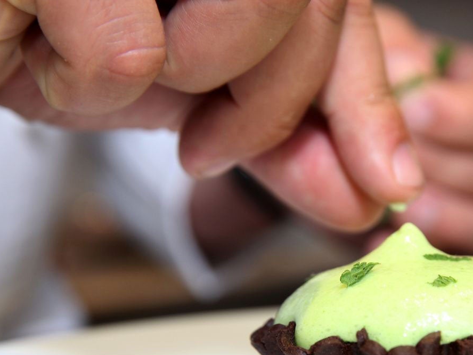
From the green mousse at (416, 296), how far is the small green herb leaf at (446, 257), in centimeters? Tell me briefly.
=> Straight line: 2.3cm.
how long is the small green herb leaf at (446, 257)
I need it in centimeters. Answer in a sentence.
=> I make the small green herb leaf at (446, 257) about 1.0cm.
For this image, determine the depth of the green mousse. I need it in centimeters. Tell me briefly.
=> Maybe 23.0cm.
